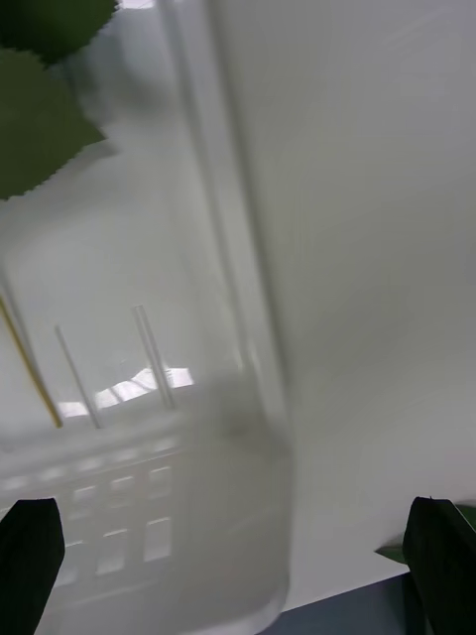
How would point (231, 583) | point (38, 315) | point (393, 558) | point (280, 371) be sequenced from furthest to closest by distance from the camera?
point (393, 558)
point (280, 371)
point (38, 315)
point (231, 583)

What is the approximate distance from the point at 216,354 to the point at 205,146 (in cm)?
12.6

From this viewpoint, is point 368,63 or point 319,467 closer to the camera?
point 368,63

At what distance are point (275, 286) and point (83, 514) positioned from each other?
18.7 centimetres

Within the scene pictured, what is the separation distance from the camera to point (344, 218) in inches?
9.40

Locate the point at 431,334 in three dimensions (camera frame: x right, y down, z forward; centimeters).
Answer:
(13.9, 1.2, 27.5)

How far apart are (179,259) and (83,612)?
189mm

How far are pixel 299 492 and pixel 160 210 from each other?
0.24 meters

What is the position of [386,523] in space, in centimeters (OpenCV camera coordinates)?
(13.0, 17.8, 33.3)

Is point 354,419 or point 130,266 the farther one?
point 354,419

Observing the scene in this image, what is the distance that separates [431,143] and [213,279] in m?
0.15

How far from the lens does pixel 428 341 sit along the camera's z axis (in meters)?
0.28

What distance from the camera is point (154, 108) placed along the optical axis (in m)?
0.20

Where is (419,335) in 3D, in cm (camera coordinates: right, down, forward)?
(13.0, 1.3, 27.3)

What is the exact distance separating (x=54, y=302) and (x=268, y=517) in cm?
17.1

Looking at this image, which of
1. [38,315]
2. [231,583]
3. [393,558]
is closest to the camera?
[231,583]

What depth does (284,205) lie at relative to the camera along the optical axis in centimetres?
23.1

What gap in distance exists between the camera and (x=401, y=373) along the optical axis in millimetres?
282

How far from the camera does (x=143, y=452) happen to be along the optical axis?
0.857 feet

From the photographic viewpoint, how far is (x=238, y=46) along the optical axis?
0.20 metres

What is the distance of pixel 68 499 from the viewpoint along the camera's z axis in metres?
0.25

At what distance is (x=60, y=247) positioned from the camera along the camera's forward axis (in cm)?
21.4

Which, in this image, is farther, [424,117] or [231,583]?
[424,117]
